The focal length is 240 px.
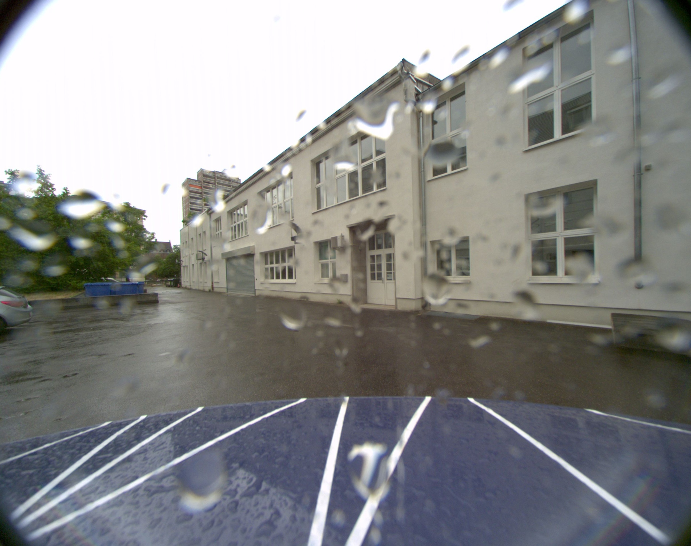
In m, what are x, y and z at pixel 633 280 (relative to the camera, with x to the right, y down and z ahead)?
(6.13, 0.09, 5.20)

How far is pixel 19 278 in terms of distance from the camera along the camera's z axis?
49.0ft

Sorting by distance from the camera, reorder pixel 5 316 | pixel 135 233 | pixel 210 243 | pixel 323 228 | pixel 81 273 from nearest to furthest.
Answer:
pixel 5 316 → pixel 323 228 → pixel 81 273 → pixel 210 243 → pixel 135 233

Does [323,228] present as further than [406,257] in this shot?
Yes

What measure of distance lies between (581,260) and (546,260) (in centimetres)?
168

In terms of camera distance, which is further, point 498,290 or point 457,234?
point 457,234

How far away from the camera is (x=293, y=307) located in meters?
11.5

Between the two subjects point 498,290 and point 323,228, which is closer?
point 498,290

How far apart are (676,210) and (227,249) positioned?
24671mm

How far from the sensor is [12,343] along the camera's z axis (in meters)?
6.65

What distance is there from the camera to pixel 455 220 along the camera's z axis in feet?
25.8

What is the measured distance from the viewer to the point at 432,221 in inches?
332

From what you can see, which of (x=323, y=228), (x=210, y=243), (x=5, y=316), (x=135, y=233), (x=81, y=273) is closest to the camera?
(x=5, y=316)

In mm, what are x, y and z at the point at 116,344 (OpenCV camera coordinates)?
(-5927, 1774, 6231)

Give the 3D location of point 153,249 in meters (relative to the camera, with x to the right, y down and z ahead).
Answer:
(-36.49, -4.94, 45.78)

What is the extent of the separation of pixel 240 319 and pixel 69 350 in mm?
4280

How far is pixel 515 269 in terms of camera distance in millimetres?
6725

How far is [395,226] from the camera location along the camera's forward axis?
8.89 metres

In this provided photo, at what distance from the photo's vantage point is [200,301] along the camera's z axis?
1575 centimetres

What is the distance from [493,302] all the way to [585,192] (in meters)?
3.46

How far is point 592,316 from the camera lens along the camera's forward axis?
5703 mm

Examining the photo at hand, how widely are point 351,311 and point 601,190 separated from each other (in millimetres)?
7925

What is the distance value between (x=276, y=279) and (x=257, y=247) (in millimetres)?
3094
